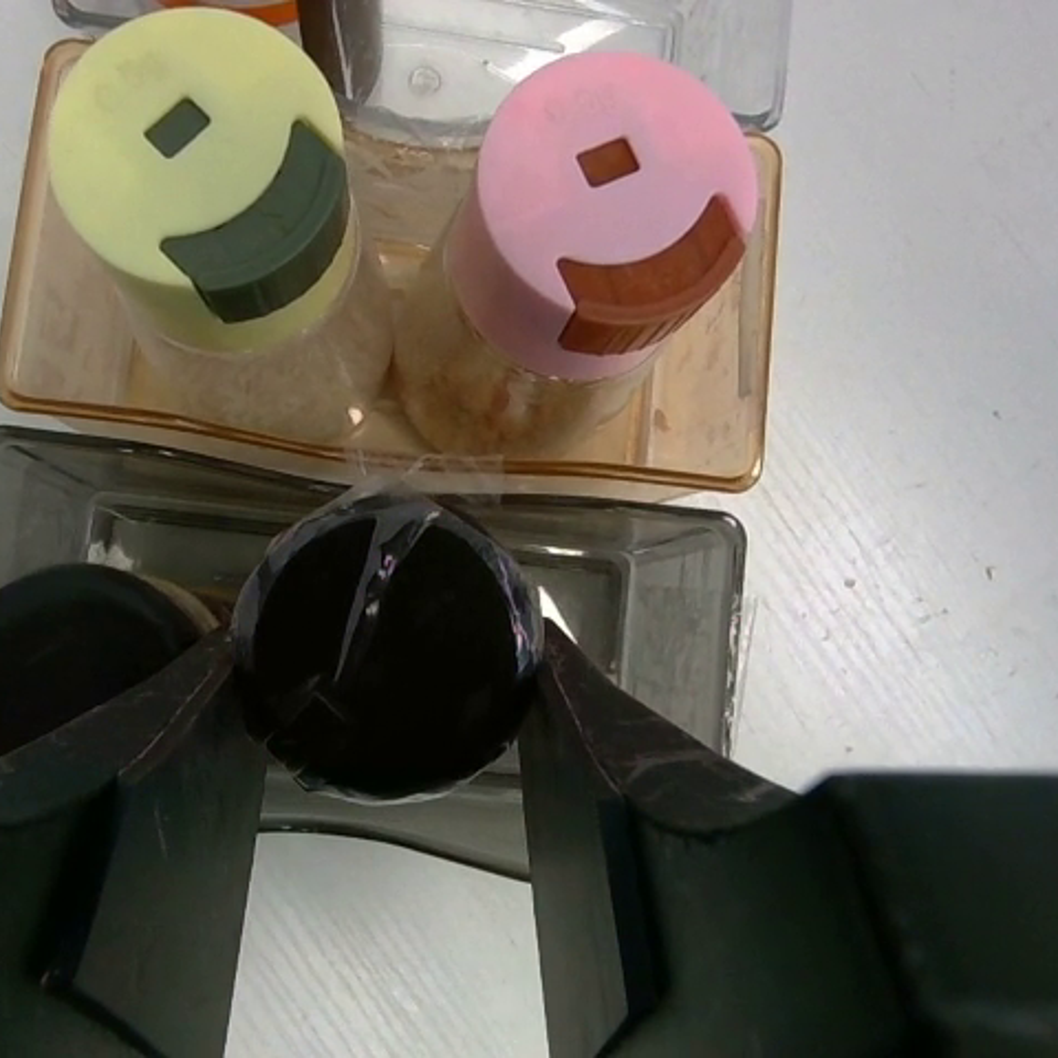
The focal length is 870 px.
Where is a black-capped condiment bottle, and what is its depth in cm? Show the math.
Position in the image: (382, 613)
Edges: (232, 646), (541, 646)
Size in pixels = 541 - 232 = 309 px
Physical size ≈ 4.3 cm
Distance = focal length · physical size / size in pixels = 870 · 4.3 / 309 = 12.1 cm
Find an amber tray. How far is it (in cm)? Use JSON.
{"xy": [735, 417], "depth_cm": 18.4}
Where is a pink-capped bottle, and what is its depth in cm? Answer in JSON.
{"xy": [611, 188], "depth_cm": 13.8}
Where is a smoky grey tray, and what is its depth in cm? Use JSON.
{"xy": [691, 580], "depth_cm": 19.9}
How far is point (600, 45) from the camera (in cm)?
26.1
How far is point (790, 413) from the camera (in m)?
0.252
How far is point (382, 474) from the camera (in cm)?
19.7
